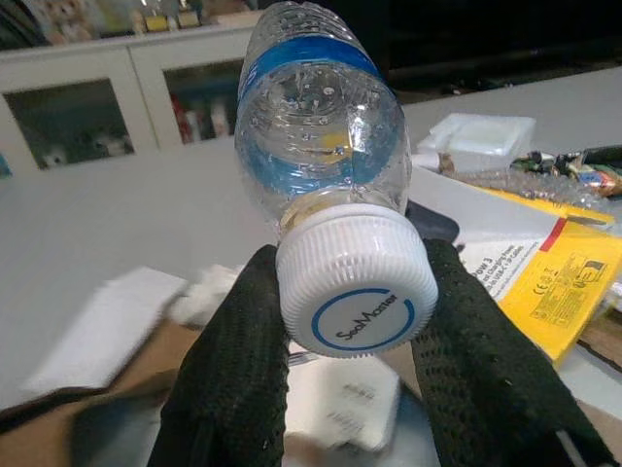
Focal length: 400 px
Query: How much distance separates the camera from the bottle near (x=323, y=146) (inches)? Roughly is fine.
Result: It's roughly 4in from the lens.
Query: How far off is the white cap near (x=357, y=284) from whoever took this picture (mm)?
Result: 66mm or so.
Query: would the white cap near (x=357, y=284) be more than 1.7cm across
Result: Yes
